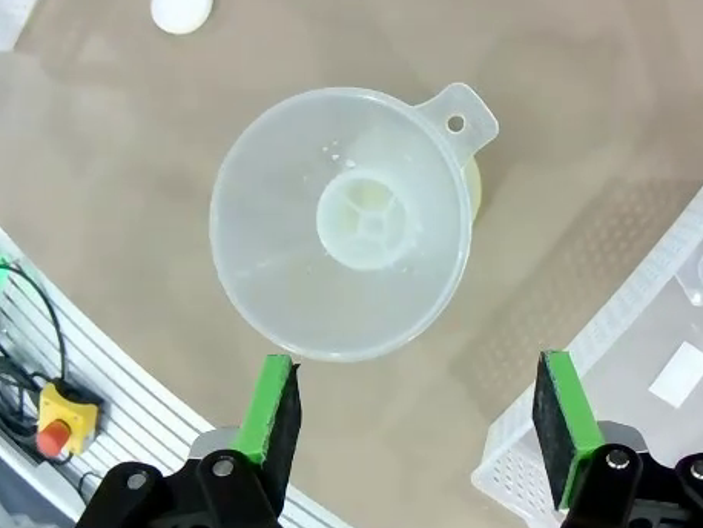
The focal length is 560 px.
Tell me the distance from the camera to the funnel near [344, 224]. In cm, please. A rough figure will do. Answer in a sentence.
The depth of the funnel near [344, 224] is 25 cm.
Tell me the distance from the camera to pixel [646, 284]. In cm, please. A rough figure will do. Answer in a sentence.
The depth of pixel [646, 284] is 34 cm.
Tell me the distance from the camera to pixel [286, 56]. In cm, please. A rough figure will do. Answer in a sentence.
The depth of pixel [286, 56] is 40 cm.
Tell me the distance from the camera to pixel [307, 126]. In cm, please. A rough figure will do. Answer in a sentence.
The depth of pixel [307, 126] is 21 cm.
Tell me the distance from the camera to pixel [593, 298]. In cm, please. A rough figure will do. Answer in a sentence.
The depth of pixel [593, 298] is 40 cm.
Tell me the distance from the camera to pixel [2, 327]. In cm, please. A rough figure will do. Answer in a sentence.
The depth of pixel [2, 327] is 73 cm.
